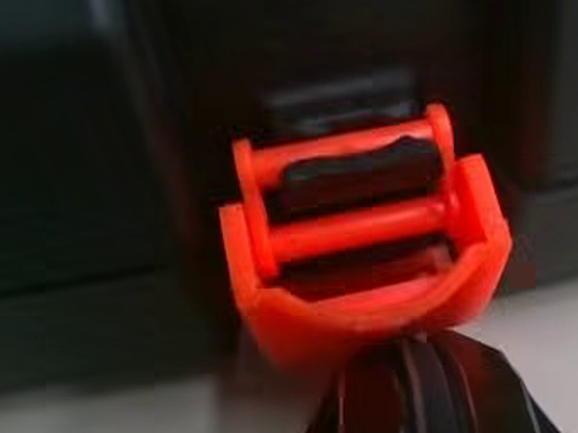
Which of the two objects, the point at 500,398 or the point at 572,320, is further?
the point at 572,320

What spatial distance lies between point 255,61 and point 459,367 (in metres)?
0.039

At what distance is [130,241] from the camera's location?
81 mm

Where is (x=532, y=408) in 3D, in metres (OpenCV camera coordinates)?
(0.025, 0.019, 0.064)

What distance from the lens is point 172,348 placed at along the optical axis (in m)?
0.093

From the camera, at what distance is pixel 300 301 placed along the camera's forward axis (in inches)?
2.83

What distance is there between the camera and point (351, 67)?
76mm

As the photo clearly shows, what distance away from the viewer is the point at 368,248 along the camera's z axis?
80 millimetres

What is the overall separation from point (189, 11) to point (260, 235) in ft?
0.078

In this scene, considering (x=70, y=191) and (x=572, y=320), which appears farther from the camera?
(x=572, y=320)

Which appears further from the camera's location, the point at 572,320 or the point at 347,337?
the point at 572,320

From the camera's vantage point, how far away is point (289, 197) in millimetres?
76

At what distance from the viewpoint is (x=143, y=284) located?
0.086m

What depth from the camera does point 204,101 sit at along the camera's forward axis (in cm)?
7.6

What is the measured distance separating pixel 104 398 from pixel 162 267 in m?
0.034

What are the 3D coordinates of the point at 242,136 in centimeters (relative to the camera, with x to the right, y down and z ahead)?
(-0.5, -0.9, 8.0)

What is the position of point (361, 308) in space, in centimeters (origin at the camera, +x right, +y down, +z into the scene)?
(0.8, 1.1, 7.6)

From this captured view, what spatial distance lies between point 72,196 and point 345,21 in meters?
0.034

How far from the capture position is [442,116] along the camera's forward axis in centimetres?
7.6

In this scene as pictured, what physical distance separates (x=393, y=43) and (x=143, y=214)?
0.034 m

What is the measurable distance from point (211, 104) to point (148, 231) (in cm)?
1.7
